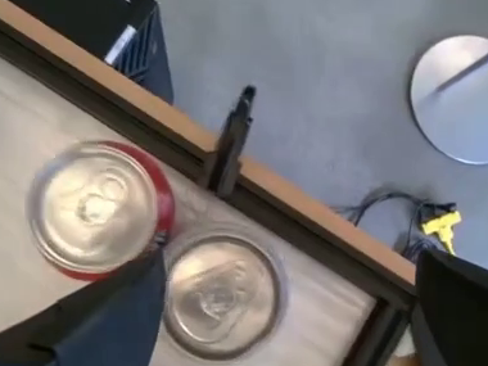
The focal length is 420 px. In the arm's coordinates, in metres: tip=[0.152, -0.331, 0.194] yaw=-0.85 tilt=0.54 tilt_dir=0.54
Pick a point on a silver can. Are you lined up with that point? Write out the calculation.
Silver can: at (221, 296)
Spot straight below the gripper: (234, 277)
Offset right in the image ≈ -0.010 m
Offset up in the image ≈ -0.014 m
Image right, in the arm's axes = (cos(yaw), sin(yaw)) = (cos(-0.85), sin(-0.85)) = (0.660, -0.751)
Image up, in the arm's axes = (-sin(yaw), cos(yaw)) = (0.751, 0.660)
Move = offset right · image right + offset up · image up = -0.010 · (0.660, -0.751) + (-0.014) · (0.751, 0.660) = (-0.017, -0.002) m
New position = tip + move = (0.152, -0.331) + (-0.017, -0.002) = (0.135, -0.333) m
Distance to move = √((-0.017)² + (-0.002)²) = 0.017 m
Lined up (within 0.02 m)? 0.017 < 0.02, so yes
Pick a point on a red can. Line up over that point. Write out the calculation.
Red can: at (100, 209)
Spot straight below the gripper: (234, 277)
Offset right in the image ≈ -0.068 m
Offset up in the image ≈ 0.028 m
Image right, in the arm's axes = (cos(yaw), sin(yaw)) = (cos(-0.85), sin(-0.85)) = (0.660, -0.751)
Image up, in the arm's axes = (-sin(yaw), cos(yaw)) = (0.751, 0.660)
Move = offset right · image right + offset up · image up = -0.068 · (0.660, -0.751) + 0.028 · (0.751, 0.660) = (-0.024, 0.070) m
New position = tip + move = (0.152, -0.331) + (-0.024, 0.070) = (0.128, -0.261) m
Distance to move = √((-0.024)² + 0.070²) = 0.074 m
Already lined up (within 0.02 m)? 0.074 ≥ 0.02, so no
